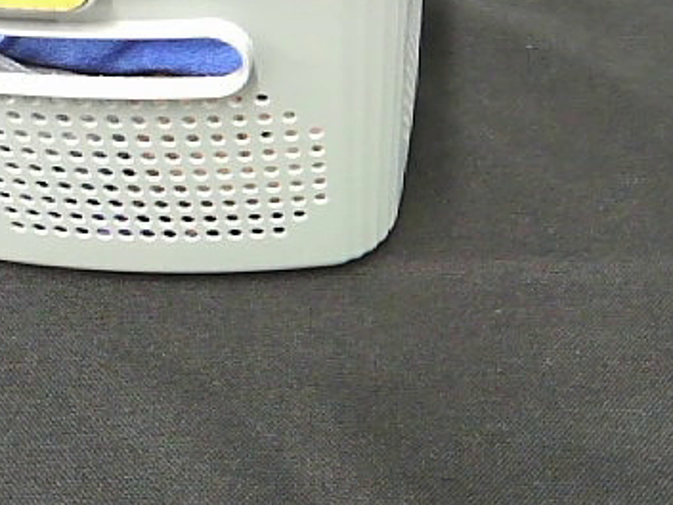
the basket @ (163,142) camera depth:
412 mm
